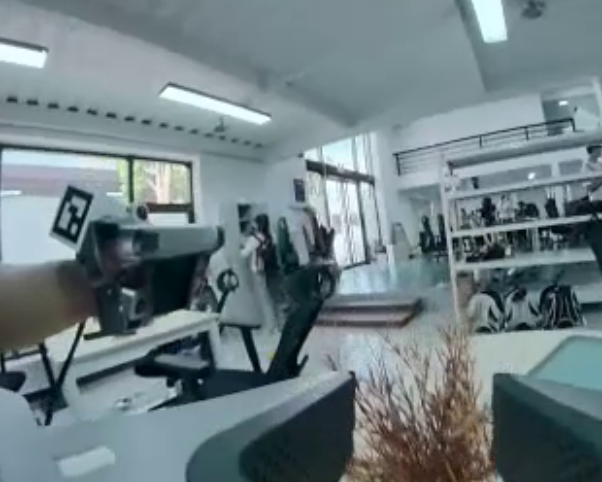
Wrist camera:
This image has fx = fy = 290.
What distance separates the spot at x=169, y=331 from the camera? Use meters. Roughly is fine. Tell me briefly.

In camera coordinates, the spot at x=169, y=331 has a depth of 1.8 meters.

What distance separates the spot at x=577, y=370 from the camera? Use meters. Roughly is fine. Tell me briefly.

In camera coordinates, the spot at x=577, y=370 has a depth of 0.4 meters.

What distance separates the spot at x=300, y=45 from the camera? Use meters. Roughly is fine. Tell me briefly.

In camera coordinates, the spot at x=300, y=45 has a depth of 2.5 meters.

What distance separates the spot at x=307, y=28 from the camera? Use meters. Roughly is fine. Tell me briefly.

In camera coordinates, the spot at x=307, y=28 has a depth of 2.2 meters.

What distance separates the spot at x=294, y=286 from the camera? Use meters. Roughly is fine. Tell me briefly.

In camera coordinates, the spot at x=294, y=286 has a depth of 1.3 meters.

What distance separates the spot at x=385, y=28 from the camera? Use meters. Roughly is fine. Tell me briefly.

In camera coordinates, the spot at x=385, y=28 has a depth of 2.2 meters.

In this picture, how far from the camera is the spot at x=210, y=57? Use meters. Roughly is fine. Tell me briefly.

The distance between the lens and the spot at x=210, y=57 is 2.5 meters.

